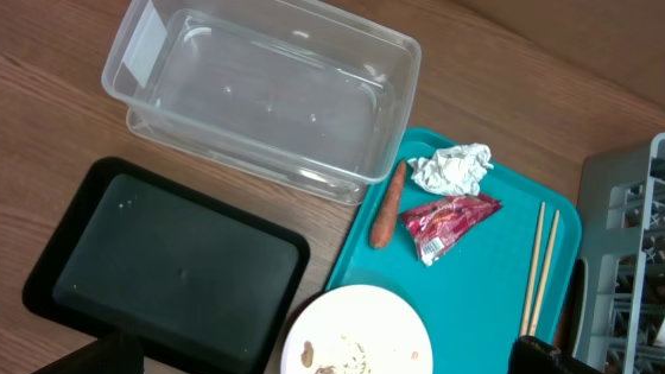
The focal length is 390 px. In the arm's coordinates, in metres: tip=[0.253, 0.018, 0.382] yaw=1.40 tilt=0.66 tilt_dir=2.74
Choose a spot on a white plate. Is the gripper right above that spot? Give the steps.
White plate: at (358, 312)
Spot straight below the gripper: (268, 300)
Error right in the image ≈ 0.110 m
Error up in the image ≈ -0.014 m
Image right, in the arm's axes = (cos(yaw), sin(yaw)) = (cos(1.40), sin(1.40)) = (0.170, 0.985)
Image up, in the arm's axes = (-sin(yaw), cos(yaw)) = (-0.985, 0.170)
Move = error right × image right + error up × image up = 0.110 × (0.170, 0.985) + (-0.014) × (-0.985, 0.170) = (0.032, 0.106) m
Goal = tip + move = (0.253, 0.018) + (0.032, 0.106) = (0.285, 0.124) m
Length of the move = √(0.032² + 0.106²) = 0.111 m
Lined up (within 0.02 m)? 0.111 ≥ 0.02, so no
